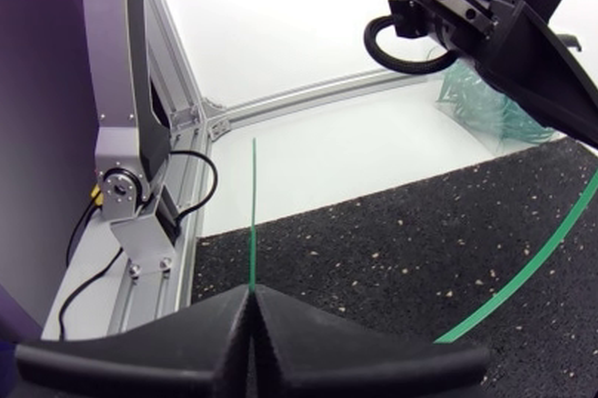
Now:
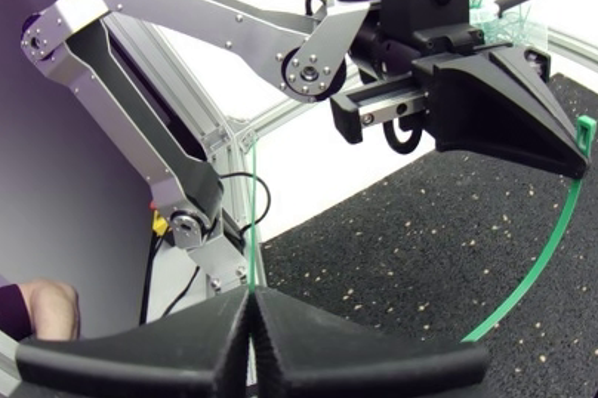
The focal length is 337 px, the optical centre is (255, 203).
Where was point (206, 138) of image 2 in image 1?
[176, 115]
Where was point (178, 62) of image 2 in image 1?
[169, 27]
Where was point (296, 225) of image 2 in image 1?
[244, 227]
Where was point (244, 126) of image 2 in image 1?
[220, 113]
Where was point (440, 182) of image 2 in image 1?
[423, 217]
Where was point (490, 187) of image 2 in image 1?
[481, 235]
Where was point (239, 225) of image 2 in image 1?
[177, 209]
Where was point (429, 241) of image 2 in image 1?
[398, 282]
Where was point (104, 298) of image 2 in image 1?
[39, 261]
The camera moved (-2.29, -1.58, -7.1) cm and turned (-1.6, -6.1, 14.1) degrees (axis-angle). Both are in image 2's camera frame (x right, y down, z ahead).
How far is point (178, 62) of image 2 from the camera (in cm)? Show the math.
In image 1: (169, 27)
Lens distortion: too large to triangulate
Depth by eye ≈ 64.2 cm
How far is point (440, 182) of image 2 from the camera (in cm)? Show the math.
In image 1: (423, 217)
Lens distortion: too large to triangulate
Depth by eye ≈ 38.0 cm
